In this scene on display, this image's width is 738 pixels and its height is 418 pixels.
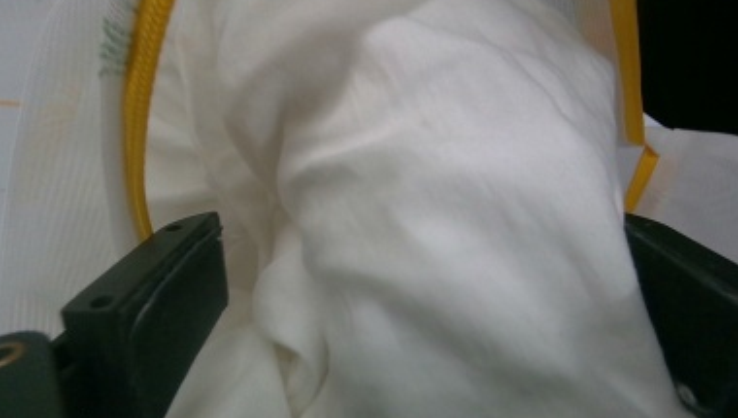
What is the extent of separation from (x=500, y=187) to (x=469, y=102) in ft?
0.06

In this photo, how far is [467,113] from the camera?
0.07 meters

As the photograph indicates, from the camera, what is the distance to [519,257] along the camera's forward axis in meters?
0.07

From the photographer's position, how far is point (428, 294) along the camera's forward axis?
0.226 feet

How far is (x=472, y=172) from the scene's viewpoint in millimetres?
71

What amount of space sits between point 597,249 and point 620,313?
0.45 inches

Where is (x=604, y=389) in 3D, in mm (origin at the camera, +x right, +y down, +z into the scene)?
(38, 29, 68)

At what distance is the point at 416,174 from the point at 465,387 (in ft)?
0.12

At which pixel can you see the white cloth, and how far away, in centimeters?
(439, 212), 7.1 centimeters

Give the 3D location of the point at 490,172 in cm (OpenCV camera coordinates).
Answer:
(2.0, -0.6, 7.1)

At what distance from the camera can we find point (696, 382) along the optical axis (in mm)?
67

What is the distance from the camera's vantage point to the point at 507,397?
70 mm

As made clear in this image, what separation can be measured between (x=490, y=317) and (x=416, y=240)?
0.056 ft

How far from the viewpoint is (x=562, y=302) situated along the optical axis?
69mm

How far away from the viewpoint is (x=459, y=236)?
7.0cm
